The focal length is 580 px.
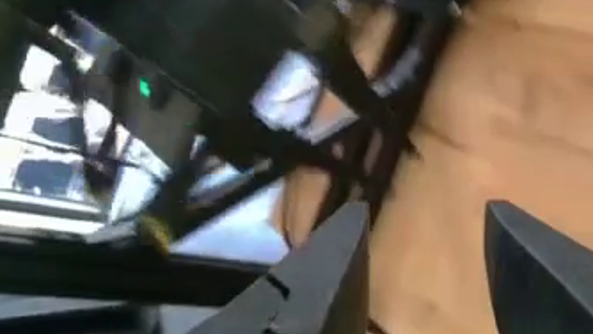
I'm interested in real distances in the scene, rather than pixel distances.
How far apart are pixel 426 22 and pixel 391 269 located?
247mm

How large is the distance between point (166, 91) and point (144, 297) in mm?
264

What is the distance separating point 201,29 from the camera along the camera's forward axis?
0.811 ft

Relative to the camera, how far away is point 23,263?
0.43 meters

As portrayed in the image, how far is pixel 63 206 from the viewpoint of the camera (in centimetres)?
351.3

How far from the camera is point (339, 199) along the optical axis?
2.089ft

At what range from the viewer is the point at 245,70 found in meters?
0.26

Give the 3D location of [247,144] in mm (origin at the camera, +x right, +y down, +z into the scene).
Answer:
(-22, -11, 279)

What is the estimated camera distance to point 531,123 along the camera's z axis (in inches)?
18.14

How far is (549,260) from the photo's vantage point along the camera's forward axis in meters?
0.08

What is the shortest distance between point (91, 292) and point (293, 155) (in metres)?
0.24

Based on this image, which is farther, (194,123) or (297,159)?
(297,159)

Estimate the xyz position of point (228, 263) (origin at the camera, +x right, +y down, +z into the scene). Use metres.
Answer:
(-0.059, 0.086, 0.537)

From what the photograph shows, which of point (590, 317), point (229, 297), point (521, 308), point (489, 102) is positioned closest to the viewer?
point (590, 317)

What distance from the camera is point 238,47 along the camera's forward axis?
9.99 inches

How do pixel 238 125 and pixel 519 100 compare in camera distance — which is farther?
pixel 519 100

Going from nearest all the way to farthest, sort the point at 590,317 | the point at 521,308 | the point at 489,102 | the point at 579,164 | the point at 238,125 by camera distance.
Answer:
the point at 590,317 < the point at 521,308 < the point at 238,125 < the point at 579,164 < the point at 489,102

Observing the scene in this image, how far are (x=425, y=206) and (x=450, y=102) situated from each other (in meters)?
0.10

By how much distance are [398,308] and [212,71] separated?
0.36 m

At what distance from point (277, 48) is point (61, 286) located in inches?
11.26

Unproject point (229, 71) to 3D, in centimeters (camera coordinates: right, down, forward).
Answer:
(-2.8, -4.2, 25.8)

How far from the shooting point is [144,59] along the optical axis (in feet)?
0.84

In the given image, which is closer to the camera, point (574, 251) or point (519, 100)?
point (574, 251)
